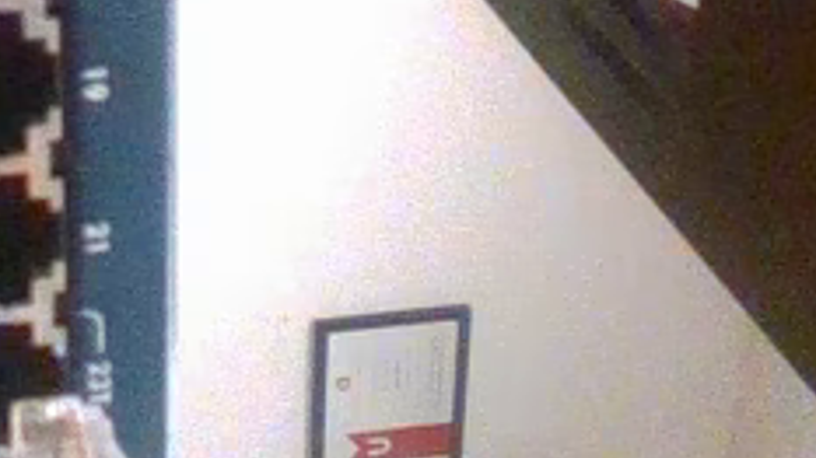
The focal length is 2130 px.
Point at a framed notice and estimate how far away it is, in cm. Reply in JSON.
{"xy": [383, 368], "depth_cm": 348.7}
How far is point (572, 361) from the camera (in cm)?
351.3
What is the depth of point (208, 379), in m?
3.403
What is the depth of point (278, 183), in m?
3.186
